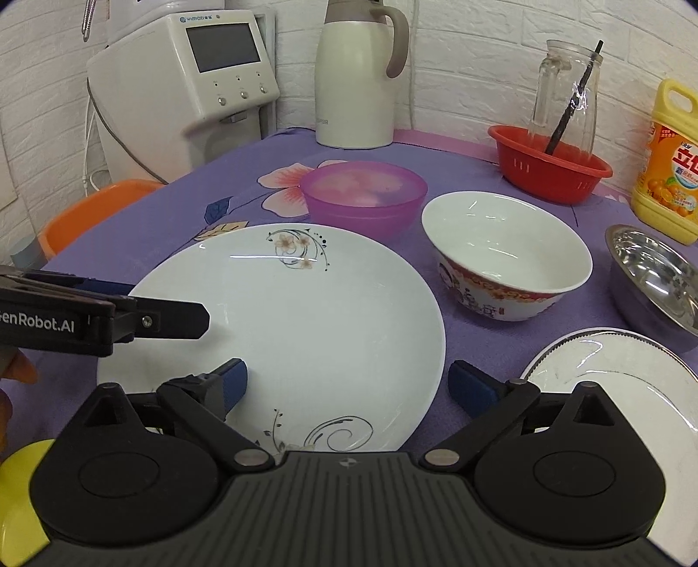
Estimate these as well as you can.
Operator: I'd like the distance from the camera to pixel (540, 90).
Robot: About 30.1 centimetres.
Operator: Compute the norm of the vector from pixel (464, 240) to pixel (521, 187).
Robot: About 21.5 centimetres.
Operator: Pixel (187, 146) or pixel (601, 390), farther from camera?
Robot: Pixel (187, 146).
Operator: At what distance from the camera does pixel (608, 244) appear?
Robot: About 18.9 centimetres.
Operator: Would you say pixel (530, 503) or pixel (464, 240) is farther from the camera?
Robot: Pixel (464, 240).
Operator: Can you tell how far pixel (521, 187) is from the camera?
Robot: About 36.4 centimetres.
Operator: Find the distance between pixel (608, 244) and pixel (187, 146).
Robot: About 61.8 centimetres.
